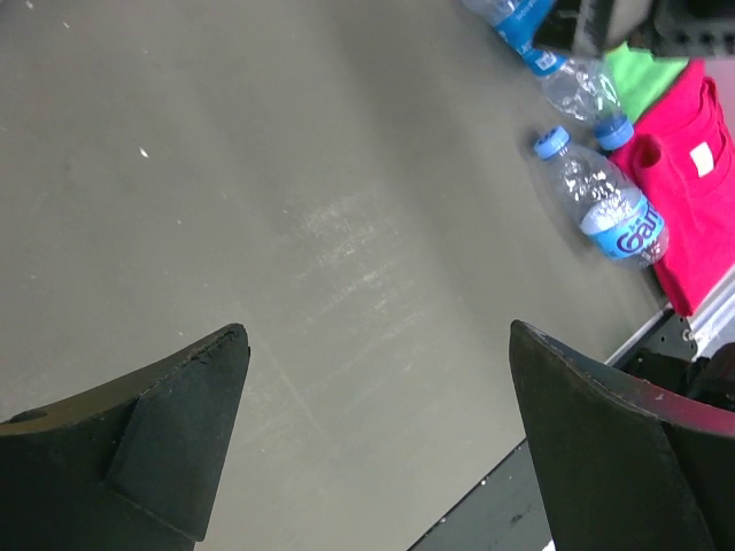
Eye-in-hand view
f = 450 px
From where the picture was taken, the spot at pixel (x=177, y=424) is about 9.9 cm away.
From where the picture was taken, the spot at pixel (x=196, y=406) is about 11.0 cm away.
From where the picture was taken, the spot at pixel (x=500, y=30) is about 38.3 cm away.
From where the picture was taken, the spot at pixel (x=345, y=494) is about 38.2 cm away.
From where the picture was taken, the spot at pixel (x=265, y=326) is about 34.9 cm away.
